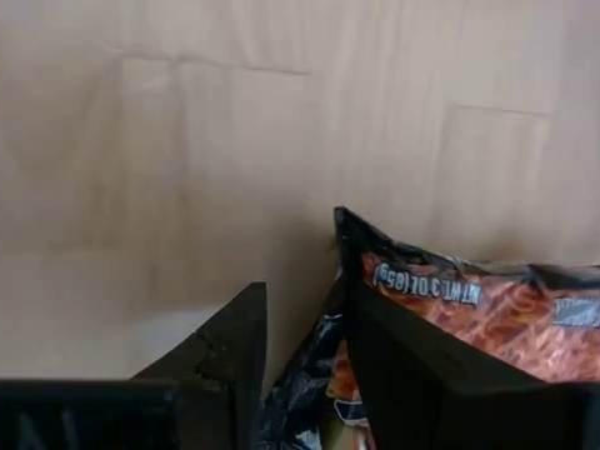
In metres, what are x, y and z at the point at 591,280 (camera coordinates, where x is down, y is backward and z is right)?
(0.017, -0.134, 0.091)

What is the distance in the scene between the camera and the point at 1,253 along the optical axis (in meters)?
0.081

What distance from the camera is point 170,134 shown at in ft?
0.296

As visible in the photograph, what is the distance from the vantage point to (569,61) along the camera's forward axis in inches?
5.47

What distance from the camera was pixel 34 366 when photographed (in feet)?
0.293

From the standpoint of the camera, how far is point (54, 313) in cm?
8.8

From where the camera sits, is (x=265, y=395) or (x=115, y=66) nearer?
(x=115, y=66)

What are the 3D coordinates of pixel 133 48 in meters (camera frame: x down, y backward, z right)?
(-0.037, -0.083, -0.035)

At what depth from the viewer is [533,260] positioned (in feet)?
0.513

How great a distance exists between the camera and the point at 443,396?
59 mm

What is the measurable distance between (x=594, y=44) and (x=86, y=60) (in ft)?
0.509

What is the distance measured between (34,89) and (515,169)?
0.140 metres

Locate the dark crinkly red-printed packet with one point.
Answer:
(488, 326)

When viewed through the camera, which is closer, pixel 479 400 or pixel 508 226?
pixel 479 400

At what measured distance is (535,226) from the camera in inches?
5.99

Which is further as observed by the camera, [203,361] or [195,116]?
[195,116]

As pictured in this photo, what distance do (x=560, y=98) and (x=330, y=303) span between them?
0.105 metres

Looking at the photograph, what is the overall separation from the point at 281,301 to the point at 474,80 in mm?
86
